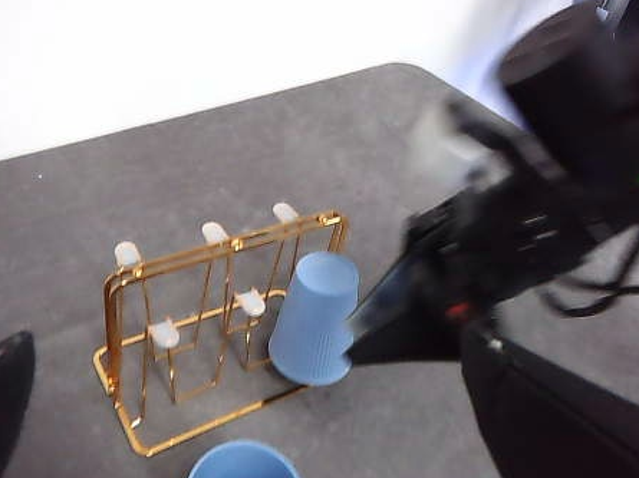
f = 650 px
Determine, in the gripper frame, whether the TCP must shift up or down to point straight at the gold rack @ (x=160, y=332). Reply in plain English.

The gripper should go down.

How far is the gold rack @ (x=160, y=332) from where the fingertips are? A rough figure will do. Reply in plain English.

Estimated at 39 cm.

